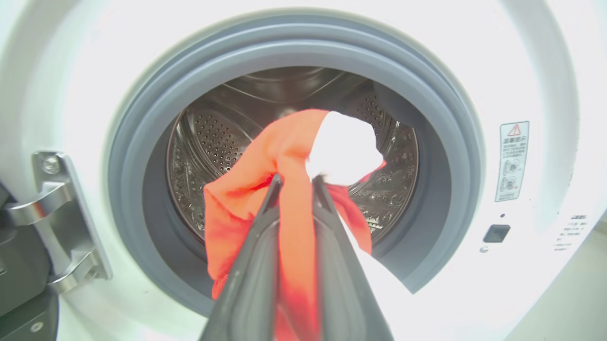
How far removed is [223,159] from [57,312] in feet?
1.488

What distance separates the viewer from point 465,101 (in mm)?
178

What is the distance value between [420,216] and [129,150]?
301 millimetres

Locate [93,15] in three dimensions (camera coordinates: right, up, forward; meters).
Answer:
(-0.135, 0.096, 0.142)

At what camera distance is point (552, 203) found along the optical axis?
0.686 feet

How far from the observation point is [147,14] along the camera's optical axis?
5.70 inches

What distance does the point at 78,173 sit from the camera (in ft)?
0.618

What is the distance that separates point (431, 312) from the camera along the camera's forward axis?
0.954 feet

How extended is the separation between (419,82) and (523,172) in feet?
0.475

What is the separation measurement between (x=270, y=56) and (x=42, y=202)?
20.7 cm

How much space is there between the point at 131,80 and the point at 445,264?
337 mm

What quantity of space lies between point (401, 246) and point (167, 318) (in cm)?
29.8

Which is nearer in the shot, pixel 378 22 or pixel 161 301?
pixel 378 22

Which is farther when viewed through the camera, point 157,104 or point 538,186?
point 538,186

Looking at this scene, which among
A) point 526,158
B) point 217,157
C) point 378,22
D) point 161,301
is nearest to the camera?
point 378,22

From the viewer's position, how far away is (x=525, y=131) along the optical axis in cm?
19.0

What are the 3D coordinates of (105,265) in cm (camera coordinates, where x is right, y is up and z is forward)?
(-19.9, -10.3, 22.7)

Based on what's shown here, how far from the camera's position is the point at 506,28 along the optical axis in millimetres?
153

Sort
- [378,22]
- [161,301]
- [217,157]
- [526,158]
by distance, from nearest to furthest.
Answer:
[378,22], [526,158], [161,301], [217,157]

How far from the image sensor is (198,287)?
0.264 m

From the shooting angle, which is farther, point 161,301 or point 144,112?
point 161,301

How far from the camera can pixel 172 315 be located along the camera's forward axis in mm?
270

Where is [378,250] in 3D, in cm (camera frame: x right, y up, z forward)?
(10.5, -12.1, 32.3)
